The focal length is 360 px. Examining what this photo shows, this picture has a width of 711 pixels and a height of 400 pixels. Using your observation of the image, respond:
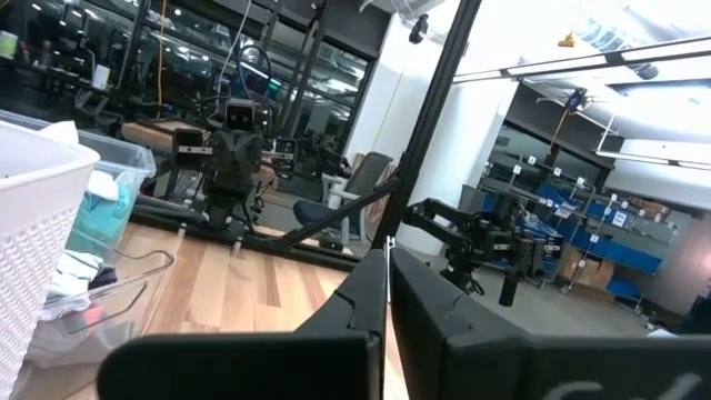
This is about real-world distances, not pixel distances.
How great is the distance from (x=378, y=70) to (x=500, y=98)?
5.015 ft

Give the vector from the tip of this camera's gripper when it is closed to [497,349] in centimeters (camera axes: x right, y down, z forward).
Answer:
(0.7, -0.1, -6.6)

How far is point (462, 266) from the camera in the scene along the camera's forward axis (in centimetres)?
91.7

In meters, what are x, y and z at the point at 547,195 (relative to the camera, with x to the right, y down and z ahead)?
(2.651, -0.118, 5.017)

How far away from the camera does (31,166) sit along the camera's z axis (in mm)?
192

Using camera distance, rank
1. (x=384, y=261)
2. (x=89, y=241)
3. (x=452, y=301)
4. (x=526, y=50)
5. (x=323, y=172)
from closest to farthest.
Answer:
1. (x=452, y=301)
2. (x=384, y=261)
3. (x=89, y=241)
4. (x=323, y=172)
5. (x=526, y=50)

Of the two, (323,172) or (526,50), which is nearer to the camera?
(323,172)

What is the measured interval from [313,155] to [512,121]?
3490 millimetres

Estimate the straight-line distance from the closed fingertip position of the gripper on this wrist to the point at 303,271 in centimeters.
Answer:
64.9

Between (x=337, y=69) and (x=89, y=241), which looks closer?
(x=89, y=241)

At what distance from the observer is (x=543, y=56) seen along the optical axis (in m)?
2.963

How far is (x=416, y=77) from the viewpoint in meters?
4.462

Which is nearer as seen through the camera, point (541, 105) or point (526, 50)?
point (526, 50)

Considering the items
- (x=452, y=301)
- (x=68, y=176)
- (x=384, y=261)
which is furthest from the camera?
(x=68, y=176)

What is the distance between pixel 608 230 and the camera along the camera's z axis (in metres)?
4.893

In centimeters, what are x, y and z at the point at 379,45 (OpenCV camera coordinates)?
(26.1, -193.2, 437.5)

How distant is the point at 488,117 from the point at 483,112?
0.081 metres

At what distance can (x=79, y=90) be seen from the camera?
3.416 metres

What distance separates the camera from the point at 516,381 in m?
0.039

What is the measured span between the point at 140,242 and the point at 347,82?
4.134 metres

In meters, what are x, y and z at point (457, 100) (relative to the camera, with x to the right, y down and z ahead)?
(1.197, -1.241, 4.333)

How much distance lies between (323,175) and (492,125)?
9.378 ft

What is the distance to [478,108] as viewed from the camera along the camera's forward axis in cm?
436.7

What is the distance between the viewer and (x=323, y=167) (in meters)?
2.315

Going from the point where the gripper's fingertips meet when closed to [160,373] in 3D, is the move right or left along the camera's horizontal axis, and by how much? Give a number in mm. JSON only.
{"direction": "left", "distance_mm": 30}

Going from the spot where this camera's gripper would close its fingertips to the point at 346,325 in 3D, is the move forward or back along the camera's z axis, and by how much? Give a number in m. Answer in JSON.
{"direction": "back", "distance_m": 0.048}

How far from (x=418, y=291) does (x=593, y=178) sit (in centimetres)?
594.9
